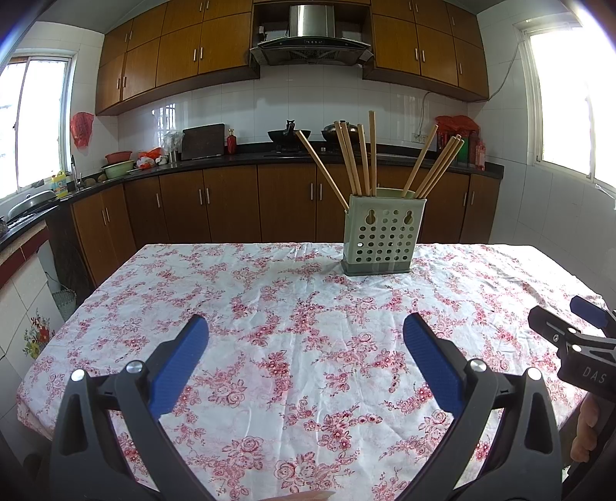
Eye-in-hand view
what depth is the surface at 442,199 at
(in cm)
152.4

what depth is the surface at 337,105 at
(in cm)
175.5

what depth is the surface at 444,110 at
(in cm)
171.6

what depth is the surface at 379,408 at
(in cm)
18.8

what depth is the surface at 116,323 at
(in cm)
26.6

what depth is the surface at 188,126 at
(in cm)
179.5

